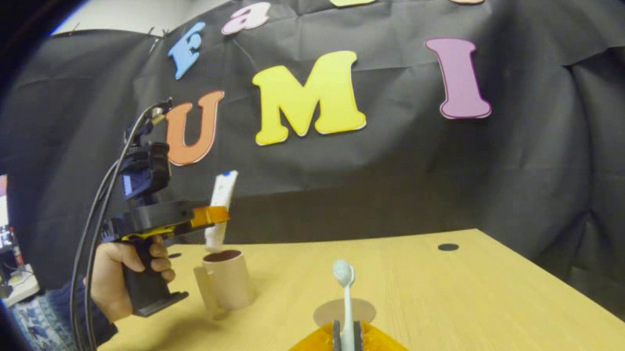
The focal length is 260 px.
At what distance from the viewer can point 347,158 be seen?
0.716m

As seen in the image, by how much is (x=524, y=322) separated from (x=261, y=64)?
1.046m

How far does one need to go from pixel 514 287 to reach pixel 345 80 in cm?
73.5

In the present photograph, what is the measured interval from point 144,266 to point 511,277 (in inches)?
21.45

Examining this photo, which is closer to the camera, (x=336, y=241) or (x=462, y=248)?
(x=462, y=248)

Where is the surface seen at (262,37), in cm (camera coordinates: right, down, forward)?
(-22.1, -63.0, 84.5)

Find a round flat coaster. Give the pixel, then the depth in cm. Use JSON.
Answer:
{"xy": [326, 312], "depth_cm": 32.1}

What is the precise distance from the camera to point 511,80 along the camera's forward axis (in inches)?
20.01

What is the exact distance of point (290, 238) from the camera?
0.782 m

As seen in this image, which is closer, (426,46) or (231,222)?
(426,46)

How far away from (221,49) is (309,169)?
2.477 feet

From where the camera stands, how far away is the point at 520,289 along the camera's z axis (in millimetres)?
246

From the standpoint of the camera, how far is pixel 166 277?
235 mm

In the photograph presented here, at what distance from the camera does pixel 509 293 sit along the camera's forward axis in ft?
0.813

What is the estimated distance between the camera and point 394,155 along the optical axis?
0.667 meters

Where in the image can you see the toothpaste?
[219,201]

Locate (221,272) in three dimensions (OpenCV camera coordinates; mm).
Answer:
(-153, 168, 357)

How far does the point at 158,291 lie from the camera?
8.63 inches

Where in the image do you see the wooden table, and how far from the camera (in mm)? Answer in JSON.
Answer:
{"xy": [490, 316], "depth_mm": 210}

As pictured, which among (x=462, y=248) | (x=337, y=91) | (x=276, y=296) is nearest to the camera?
(x=276, y=296)
